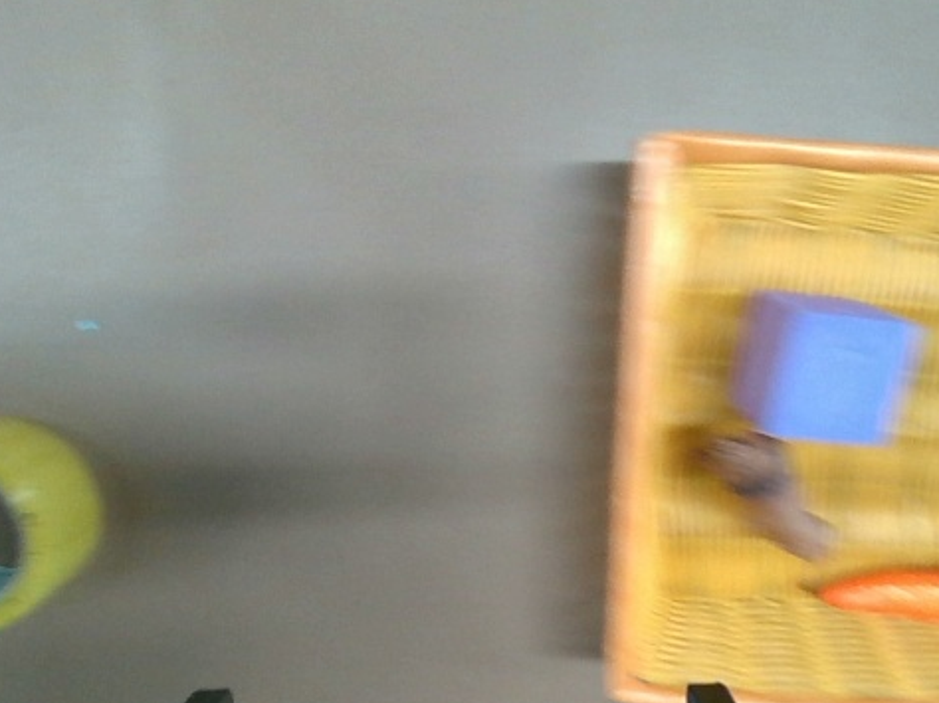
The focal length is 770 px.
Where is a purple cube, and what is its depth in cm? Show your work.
Location: (825, 365)
Edges: (739, 353), (906, 387)
Apparent size = √((906 − 739)² + (387 − 353)²) = 170 px
True size ≈ 8.0 cm
Distance = focal length × true size ÷ apparent size = 770 × 8.0 ÷ 170 = 36.2 cm
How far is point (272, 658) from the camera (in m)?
0.457
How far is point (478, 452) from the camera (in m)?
0.429
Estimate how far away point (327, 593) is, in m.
0.448
